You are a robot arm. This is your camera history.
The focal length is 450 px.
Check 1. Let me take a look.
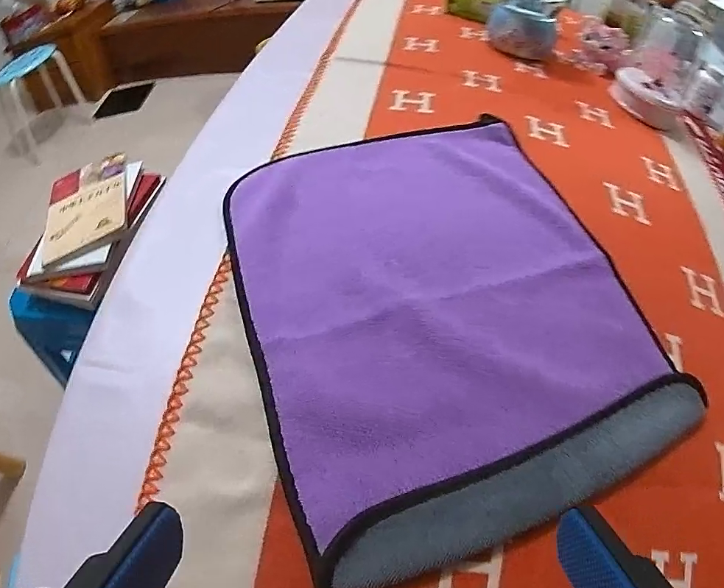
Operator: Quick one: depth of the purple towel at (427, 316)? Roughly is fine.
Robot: 30 cm
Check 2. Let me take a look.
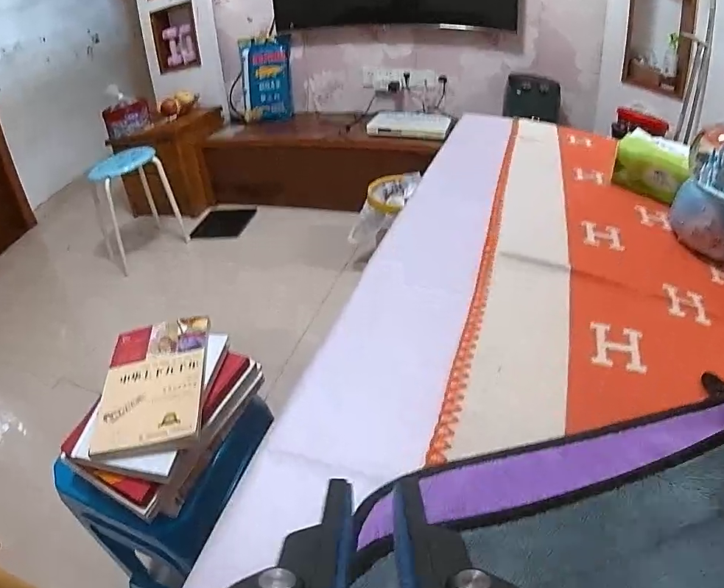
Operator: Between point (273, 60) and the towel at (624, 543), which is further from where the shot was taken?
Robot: point (273, 60)
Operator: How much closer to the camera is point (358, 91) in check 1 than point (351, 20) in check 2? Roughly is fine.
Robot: 133 cm
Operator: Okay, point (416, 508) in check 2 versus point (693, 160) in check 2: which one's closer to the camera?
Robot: point (416, 508) in check 2
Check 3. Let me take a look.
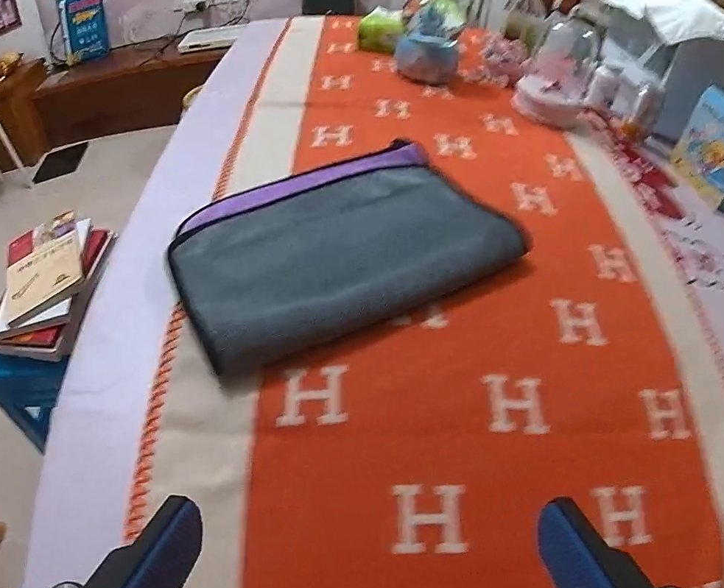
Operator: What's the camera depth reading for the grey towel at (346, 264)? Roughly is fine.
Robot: 38 cm
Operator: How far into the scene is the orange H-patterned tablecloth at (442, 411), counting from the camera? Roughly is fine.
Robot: 31 cm
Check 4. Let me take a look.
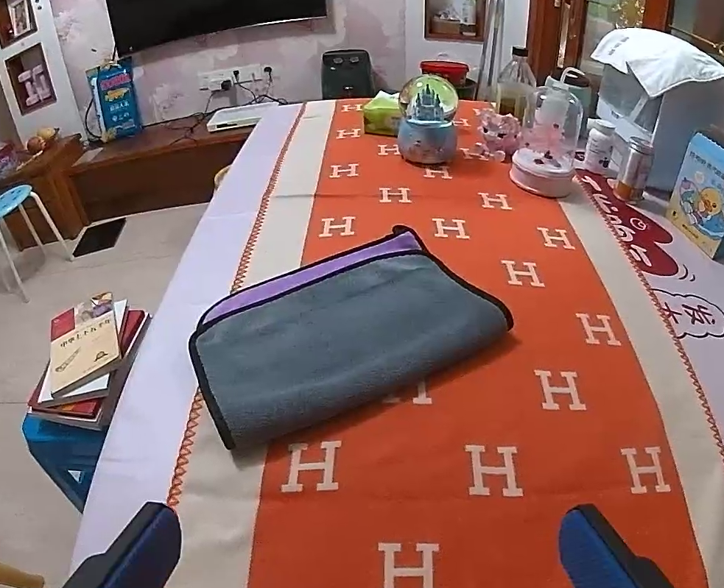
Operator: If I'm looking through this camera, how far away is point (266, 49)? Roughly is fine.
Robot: 205 cm
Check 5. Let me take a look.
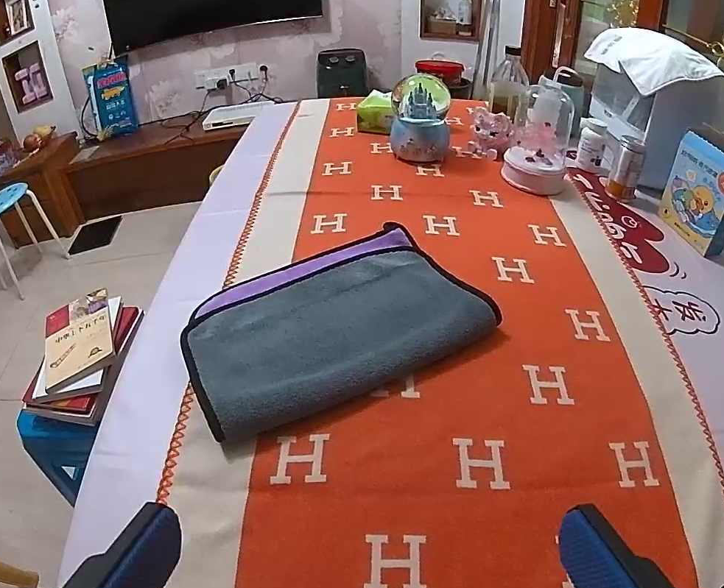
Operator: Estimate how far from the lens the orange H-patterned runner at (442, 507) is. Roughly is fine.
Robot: 32 cm
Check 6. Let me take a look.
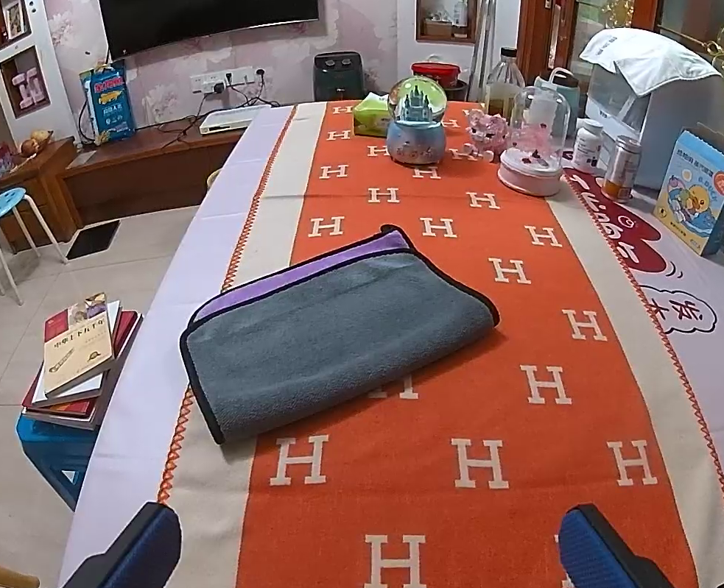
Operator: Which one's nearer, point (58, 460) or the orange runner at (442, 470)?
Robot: the orange runner at (442, 470)
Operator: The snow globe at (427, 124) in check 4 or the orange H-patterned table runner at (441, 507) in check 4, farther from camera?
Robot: the snow globe
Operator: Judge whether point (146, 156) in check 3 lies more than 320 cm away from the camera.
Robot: no
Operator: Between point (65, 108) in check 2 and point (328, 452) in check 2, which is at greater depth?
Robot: point (65, 108) in check 2
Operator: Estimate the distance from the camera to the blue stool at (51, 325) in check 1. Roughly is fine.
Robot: 63 cm
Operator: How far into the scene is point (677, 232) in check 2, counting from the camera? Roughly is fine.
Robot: 42 cm
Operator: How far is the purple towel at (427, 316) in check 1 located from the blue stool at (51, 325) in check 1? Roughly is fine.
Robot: 65 cm
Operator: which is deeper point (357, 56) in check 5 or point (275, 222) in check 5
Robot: point (357, 56) in check 5
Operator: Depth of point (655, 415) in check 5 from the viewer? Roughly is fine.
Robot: 37 cm
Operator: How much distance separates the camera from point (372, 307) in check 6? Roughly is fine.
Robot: 48 cm
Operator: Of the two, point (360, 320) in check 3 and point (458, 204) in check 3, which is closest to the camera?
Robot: point (360, 320) in check 3
